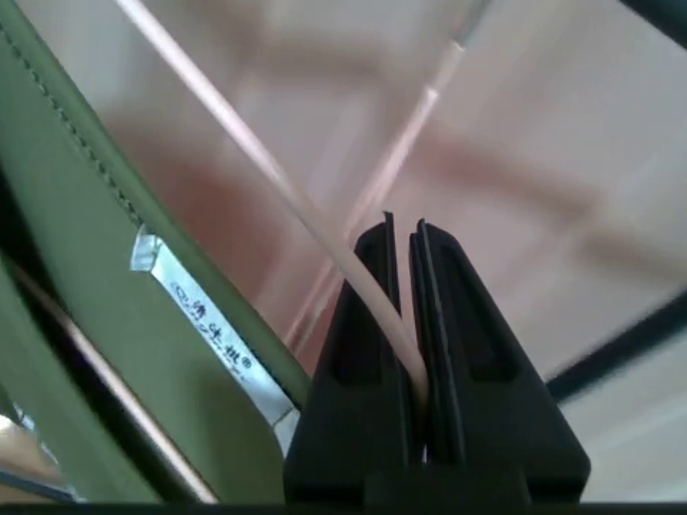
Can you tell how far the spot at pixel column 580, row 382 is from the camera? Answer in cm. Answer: Its depth is about 28.5cm.
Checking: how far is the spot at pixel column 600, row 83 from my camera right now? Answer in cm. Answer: The camera is 35.2cm from the spot at pixel column 600, row 83.
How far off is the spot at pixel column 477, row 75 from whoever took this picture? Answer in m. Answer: That's 0.363m.
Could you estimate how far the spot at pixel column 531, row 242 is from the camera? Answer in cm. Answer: Estimated at 48.9cm.
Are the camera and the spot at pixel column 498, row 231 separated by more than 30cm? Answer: Yes
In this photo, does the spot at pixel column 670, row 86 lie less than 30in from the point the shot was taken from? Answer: Yes
